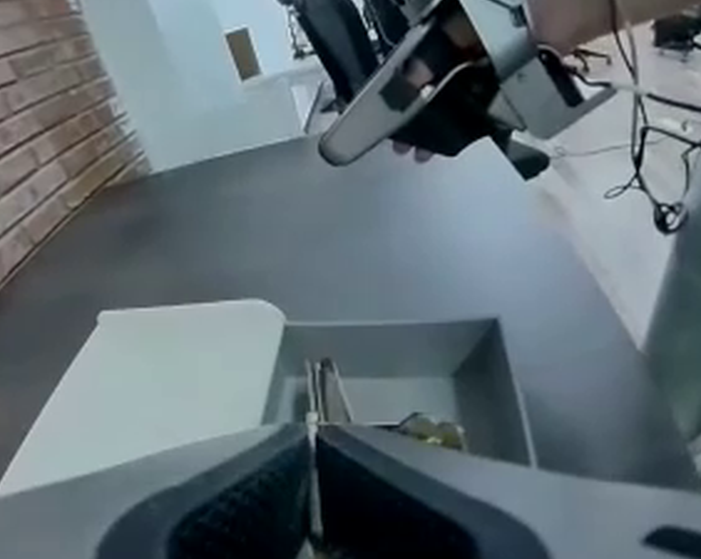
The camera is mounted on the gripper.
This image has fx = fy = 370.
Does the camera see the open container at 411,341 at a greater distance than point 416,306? no
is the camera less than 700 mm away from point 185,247 yes
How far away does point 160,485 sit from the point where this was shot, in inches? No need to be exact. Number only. 3
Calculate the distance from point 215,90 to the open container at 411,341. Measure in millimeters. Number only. 1052
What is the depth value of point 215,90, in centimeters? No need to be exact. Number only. 97
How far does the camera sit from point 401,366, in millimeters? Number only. 235
